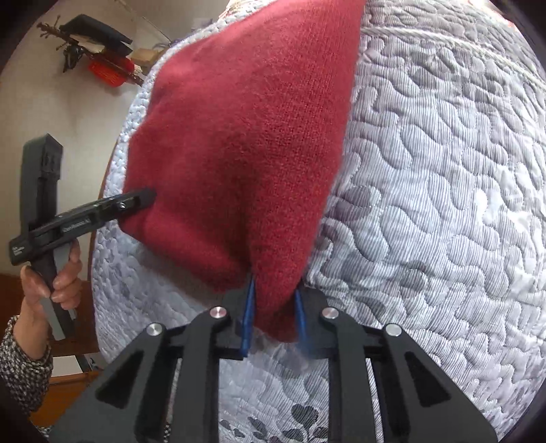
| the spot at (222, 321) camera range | 0.072 m |
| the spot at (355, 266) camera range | 0.148 m |
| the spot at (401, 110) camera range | 0.137 m |
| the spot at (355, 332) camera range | 0.065 m |
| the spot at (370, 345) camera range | 0.062 m |
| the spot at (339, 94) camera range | 0.104 m |
